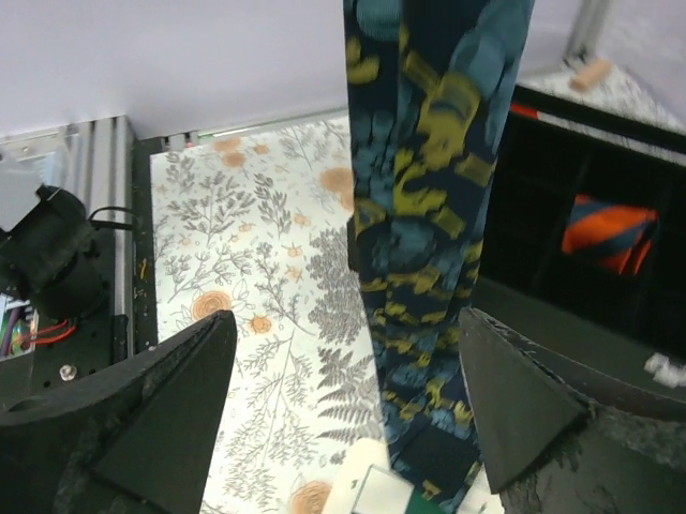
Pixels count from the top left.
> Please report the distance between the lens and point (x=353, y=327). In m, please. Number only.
0.452
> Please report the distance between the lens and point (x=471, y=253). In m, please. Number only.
0.203
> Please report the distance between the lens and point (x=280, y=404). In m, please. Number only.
0.410
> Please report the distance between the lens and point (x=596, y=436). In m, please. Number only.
0.066
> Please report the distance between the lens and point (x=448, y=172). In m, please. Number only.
0.162
